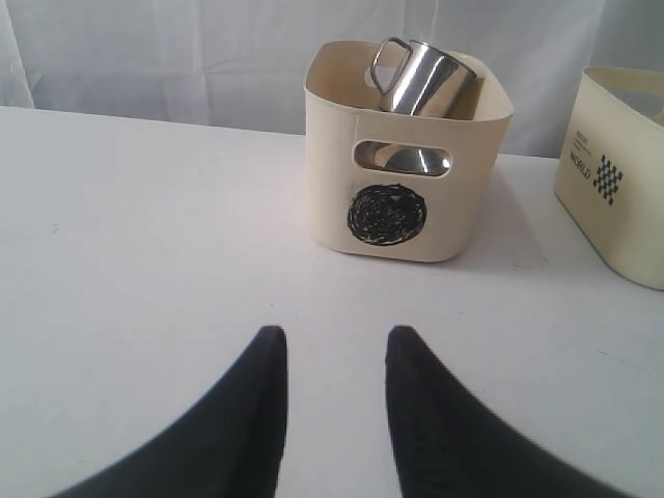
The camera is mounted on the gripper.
What is the depth value of the spot at (368, 367), in inches? Answer in a sentence. It's roughly 14.1 inches from the lens.
The spot at (56, 311): more than 30 inches from the lens or not? No
How far do you reckon the spot at (568, 454) is from the spot at (350, 460), in inches? Tell me briefly. About 5.3 inches.
What is the distance between the camera and the spot at (350, 460), in inches? Answer in a sentence. The spot at (350, 460) sits about 11.7 inches away.
Which of these two is further from the camera: the spot at (480, 112), the spot at (368, 201)? Answer in a sentence. I'd go with the spot at (480, 112).
Can you tell how far the spot at (230, 112) is from the camera, in inches? Tell me briefly. About 30.1 inches.
How much is the distance from the spot at (368, 201) to the spot at (56, 311), in inches? Tell me briefly. Approximately 10.0 inches.
Depth estimate for the spot at (568, 454), please. Give it in inches. Answer in a sentence. It's about 12.3 inches away.
